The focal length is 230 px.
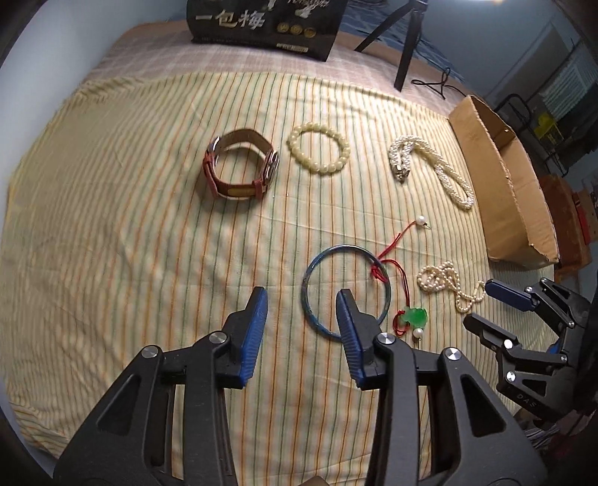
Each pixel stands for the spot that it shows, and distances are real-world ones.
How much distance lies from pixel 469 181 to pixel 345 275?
0.779ft

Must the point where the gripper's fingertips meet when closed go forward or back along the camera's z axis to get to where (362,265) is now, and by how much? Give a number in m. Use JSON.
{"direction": "forward", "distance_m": 0.043}

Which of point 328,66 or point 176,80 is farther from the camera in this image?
point 328,66

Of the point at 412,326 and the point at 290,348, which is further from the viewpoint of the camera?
the point at 412,326

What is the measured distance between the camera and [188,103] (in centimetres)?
19.3

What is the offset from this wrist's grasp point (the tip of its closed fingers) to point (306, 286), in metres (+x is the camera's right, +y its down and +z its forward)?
(0.005, 0.001, 0.028)

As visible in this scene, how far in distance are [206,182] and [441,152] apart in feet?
0.931

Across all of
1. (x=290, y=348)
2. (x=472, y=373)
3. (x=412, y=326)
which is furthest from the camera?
(x=412, y=326)

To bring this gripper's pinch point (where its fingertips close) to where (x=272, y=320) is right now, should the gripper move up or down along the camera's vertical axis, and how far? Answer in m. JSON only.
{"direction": "down", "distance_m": 0.022}

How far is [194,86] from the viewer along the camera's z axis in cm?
20.2

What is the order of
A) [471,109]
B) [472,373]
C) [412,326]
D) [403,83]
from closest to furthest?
[472,373]
[412,326]
[471,109]
[403,83]

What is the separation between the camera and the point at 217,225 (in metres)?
0.160

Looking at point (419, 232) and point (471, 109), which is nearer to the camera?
point (419, 232)

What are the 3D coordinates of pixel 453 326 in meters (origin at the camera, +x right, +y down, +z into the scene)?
(0.146, 0.086, 0.172)

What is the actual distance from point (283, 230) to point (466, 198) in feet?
0.761

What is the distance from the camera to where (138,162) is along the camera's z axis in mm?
160

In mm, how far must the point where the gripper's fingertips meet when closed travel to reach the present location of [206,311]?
65

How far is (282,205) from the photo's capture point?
0.177m

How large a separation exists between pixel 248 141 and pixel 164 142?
8.0 cm

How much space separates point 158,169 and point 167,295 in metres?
0.104

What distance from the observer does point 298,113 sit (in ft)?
0.707

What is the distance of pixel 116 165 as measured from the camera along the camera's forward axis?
154 mm

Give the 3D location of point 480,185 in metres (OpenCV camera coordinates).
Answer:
(0.235, -0.066, 0.226)

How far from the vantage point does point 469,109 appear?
23.2 centimetres

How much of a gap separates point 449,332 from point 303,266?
0.153 meters

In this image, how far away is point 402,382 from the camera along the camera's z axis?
0.052 meters

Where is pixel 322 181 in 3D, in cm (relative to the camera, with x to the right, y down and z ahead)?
(2.0, -4.6, 19.2)
